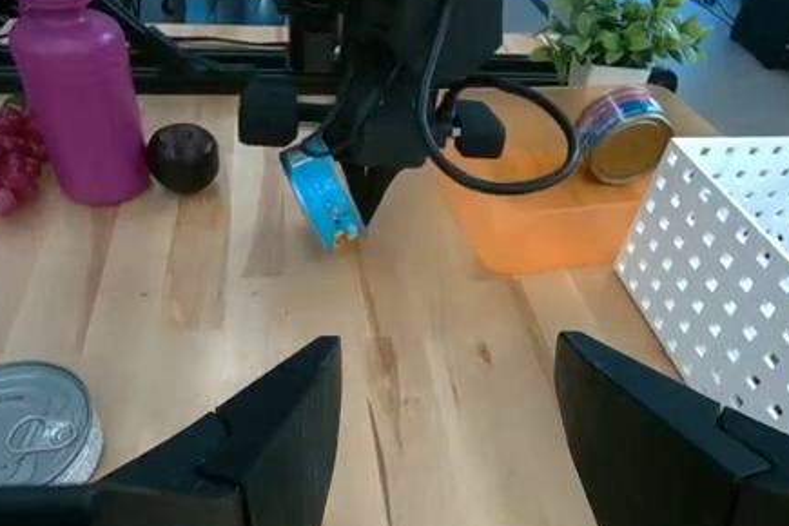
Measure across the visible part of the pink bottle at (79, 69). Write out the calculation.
True size ≈ 7.4 cm
Edge pixels: (23, 88), (126, 54)
Apparent size = √((126 - 23)² + (88 - 54)²) = 108 px
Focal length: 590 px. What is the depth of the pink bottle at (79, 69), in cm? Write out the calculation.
Depth = focal length × true size / apparent size = 590 × 7.4 / 108 = 40.4 cm
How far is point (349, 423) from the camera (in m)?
0.352
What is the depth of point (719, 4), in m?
3.622
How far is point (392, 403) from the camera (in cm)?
36.5
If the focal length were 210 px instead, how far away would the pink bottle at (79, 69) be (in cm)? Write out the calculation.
Depth = focal length × true size / apparent size = 210 × 7.4 / 108 = 14.4 cm
